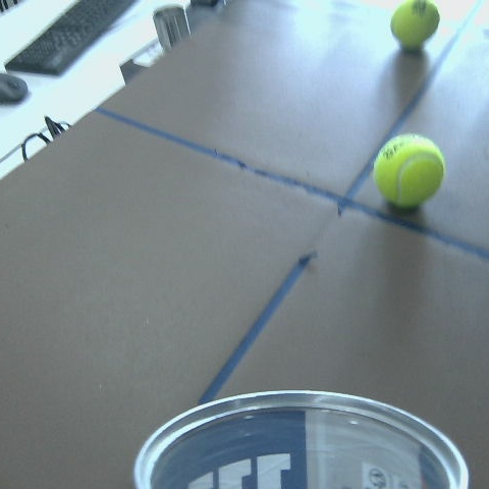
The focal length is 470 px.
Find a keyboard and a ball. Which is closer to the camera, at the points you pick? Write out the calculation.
Keyboard: pixel (72, 33), depth ≈ 105.8 cm
Ball: pixel (410, 163), depth ≈ 45.8 cm
Comparison: 45.8 < 105.8
Closer to the camera: ball
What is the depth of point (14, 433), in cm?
38.4
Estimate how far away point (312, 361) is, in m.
0.399
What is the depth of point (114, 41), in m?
1.046
